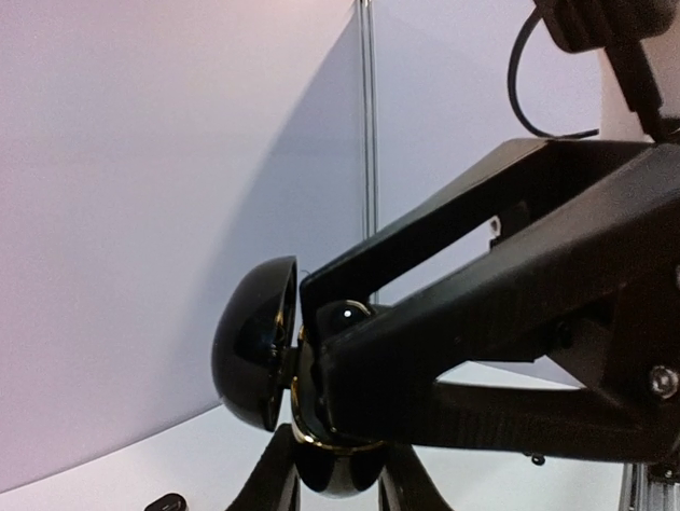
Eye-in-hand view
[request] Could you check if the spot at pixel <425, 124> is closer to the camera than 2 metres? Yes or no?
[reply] Yes
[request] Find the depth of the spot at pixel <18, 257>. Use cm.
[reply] 36.9 centimetres
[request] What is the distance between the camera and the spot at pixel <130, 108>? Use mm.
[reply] 470 millimetres
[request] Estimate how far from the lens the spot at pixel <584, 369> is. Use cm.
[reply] 8.0 centimetres
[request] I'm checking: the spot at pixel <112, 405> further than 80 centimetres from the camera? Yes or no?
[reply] No
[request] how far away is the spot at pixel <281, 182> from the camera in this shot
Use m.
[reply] 0.737 metres
